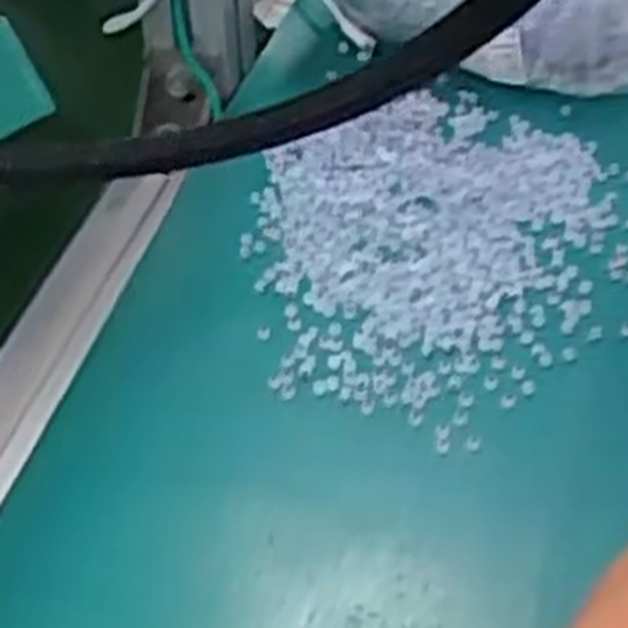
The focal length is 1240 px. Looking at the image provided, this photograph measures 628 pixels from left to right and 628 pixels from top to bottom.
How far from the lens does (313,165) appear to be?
0.551 meters

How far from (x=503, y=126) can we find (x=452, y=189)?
0.055m

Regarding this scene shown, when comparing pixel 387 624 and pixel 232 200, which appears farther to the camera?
pixel 232 200

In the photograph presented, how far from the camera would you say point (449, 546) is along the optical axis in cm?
41.6

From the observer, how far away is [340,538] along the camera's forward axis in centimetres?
42.0

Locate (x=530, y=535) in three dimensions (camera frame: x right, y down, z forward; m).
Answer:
(0.073, 0.075, 0.421)

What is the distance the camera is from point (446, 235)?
1.723 ft

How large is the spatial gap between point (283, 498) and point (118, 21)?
28.2 cm

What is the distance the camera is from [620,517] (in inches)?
16.88

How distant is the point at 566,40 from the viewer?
590 mm

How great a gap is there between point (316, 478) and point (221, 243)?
0.125 metres

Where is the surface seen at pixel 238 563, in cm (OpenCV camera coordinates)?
(-2.5, 8.3, 40.9)

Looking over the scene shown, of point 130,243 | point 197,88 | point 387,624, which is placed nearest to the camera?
point 387,624

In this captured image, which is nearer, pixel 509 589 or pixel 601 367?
pixel 509 589

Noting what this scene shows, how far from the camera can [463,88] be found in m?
0.593

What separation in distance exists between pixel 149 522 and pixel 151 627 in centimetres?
4.1

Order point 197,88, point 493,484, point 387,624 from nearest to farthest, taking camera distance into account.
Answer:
point 387,624 < point 493,484 < point 197,88

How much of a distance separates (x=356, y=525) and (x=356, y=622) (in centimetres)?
4.2

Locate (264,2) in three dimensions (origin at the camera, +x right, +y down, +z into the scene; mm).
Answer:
(-27, -170, 676)

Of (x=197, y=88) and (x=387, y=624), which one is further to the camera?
(x=197, y=88)

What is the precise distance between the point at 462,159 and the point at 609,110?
88 millimetres

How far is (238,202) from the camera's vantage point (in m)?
0.536

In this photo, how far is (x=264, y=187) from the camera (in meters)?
0.548
